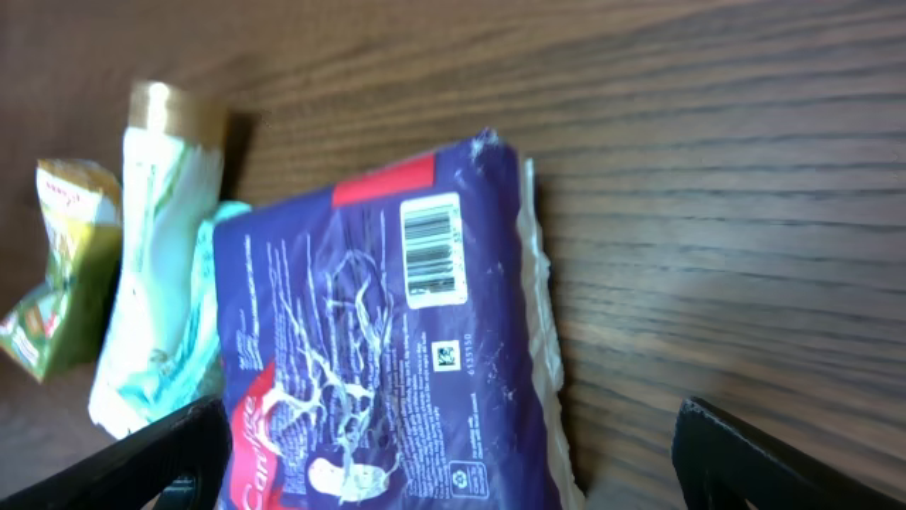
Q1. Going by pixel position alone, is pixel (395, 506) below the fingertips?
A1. yes

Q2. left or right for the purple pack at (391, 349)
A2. left

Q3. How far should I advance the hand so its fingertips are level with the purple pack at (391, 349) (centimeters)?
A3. 4.1cm

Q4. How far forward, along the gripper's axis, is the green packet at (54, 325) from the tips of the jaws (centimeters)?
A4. 16.0cm

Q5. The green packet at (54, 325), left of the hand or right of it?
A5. left

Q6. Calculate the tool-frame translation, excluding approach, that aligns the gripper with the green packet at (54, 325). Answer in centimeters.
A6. 24.1cm left / 8.4cm down

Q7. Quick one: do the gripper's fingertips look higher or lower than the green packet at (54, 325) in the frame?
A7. lower

